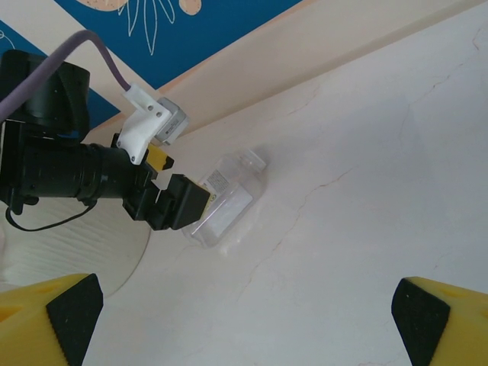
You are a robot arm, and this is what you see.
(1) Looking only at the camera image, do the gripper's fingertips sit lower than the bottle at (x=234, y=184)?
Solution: yes
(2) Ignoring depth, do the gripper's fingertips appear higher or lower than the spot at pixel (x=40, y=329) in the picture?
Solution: higher
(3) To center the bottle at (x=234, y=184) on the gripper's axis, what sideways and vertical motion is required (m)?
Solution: left by 0.018 m and down by 0.148 m
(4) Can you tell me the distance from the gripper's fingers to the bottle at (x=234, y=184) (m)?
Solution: approximately 0.391 m
